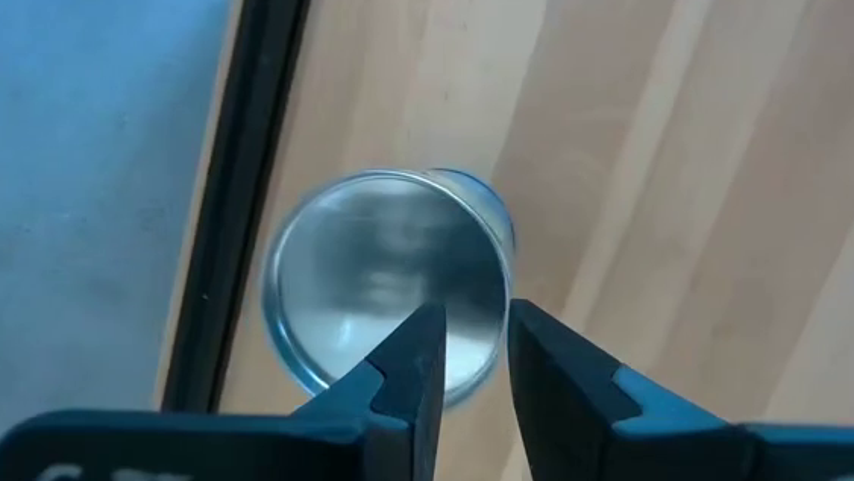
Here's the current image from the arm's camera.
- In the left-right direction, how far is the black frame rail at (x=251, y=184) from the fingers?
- 91 mm left.
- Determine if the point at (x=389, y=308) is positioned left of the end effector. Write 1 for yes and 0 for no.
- 1
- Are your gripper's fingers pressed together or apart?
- Slightly apart
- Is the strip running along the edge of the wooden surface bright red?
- No, the strip along the edge of the wood is black.
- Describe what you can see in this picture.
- A shiny round metal container sits on a striped wooden surface beside a black strip, with two dark gripper fingers in front of it and a blue-grey area to the left.
